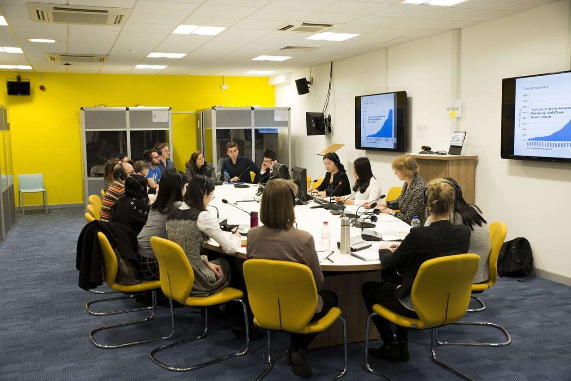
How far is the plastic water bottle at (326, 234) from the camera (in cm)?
346.9
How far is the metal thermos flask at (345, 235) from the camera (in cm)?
334.0
